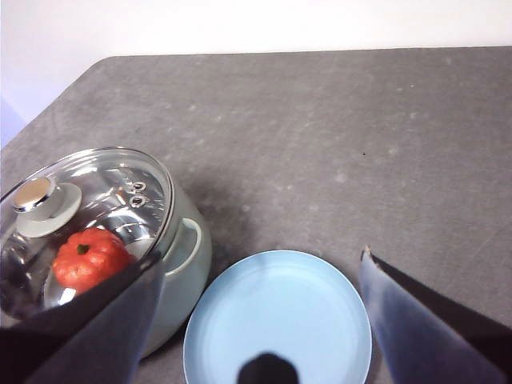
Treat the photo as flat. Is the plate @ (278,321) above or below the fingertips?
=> below
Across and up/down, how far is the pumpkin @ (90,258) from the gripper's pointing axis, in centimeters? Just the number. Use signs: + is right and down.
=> (-19.0, 14.3)
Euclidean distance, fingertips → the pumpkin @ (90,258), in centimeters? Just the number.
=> 33.4
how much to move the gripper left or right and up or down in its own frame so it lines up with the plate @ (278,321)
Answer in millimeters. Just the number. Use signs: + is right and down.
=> (18, 212)
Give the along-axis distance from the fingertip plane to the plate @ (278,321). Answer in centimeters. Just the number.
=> 21.1
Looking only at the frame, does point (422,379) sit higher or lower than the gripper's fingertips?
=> lower
